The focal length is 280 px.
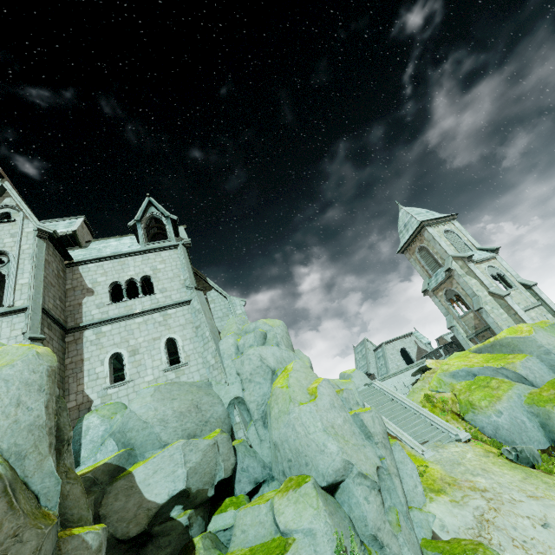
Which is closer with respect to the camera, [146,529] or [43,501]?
[43,501]

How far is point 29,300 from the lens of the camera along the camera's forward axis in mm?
14484

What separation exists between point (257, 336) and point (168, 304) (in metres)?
6.77

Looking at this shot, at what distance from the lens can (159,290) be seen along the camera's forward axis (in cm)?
1944

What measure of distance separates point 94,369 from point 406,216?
35.7 metres

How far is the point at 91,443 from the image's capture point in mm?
12992

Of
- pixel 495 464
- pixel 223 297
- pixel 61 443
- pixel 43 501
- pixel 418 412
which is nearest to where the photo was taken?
pixel 43 501

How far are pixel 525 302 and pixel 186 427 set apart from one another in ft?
103

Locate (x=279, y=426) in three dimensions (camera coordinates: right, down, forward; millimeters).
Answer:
(88, 6063, 11312)

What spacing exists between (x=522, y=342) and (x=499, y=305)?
821 cm

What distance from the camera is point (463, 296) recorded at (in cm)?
2873

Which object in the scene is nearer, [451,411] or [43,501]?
[43,501]

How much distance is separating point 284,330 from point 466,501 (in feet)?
36.5

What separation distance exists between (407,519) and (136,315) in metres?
17.3

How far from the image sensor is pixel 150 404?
12156mm

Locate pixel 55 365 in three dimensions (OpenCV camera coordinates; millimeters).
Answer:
(-5122, 2027, 6391)

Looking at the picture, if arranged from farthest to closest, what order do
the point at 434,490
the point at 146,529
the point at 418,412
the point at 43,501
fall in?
the point at 418,412
the point at 434,490
the point at 146,529
the point at 43,501

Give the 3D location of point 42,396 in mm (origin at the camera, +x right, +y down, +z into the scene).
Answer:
(-4946, 2514, 5852)

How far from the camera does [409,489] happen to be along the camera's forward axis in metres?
11.8

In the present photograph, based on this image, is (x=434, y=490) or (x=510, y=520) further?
(x=434, y=490)

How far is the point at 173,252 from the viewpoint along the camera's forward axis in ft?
70.3

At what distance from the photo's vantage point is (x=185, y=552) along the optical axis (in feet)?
30.7

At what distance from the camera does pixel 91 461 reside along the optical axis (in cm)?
1208
